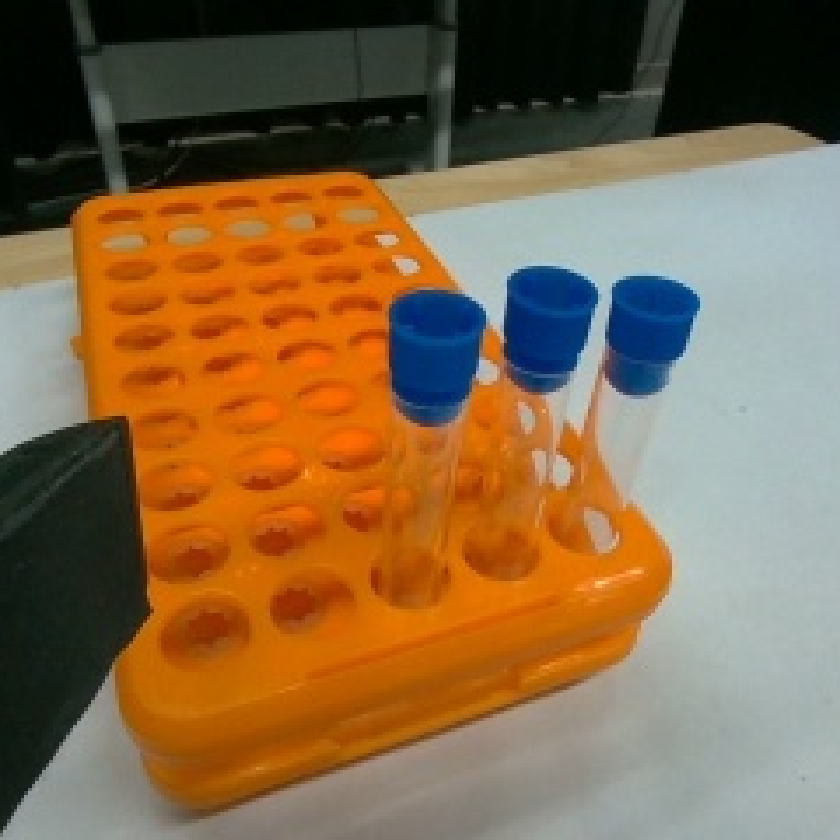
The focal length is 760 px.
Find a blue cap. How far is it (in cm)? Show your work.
Location: (435, 316)
Edge pixels: (437, 292), (437, 421)
Size in pixels = 421 - 292 = 129 px
Physical size ~ 2.2 cm
Depth = focal length * physical size / size in pixels = 760 * 2.2 / 129 = 13.0 cm
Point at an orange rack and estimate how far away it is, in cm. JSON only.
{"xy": [285, 673], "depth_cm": 15.0}
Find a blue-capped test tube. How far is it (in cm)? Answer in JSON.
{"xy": [652, 316], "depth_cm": 14.0}
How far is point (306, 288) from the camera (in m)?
0.261
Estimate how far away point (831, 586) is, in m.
0.236
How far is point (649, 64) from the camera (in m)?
2.496
